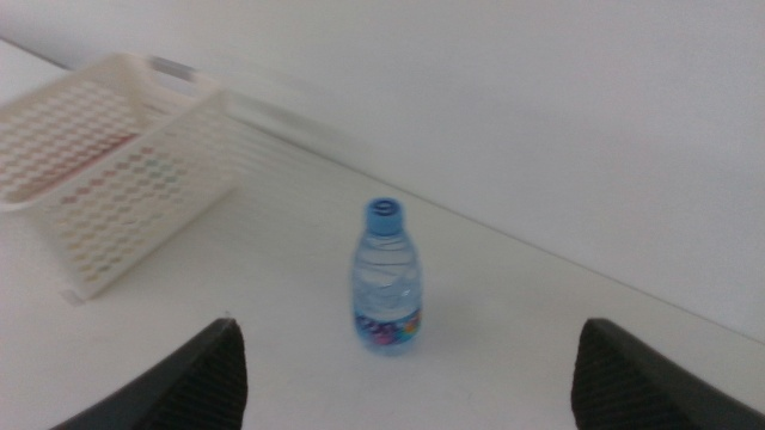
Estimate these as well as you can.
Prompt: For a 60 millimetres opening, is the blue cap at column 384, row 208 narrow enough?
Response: yes

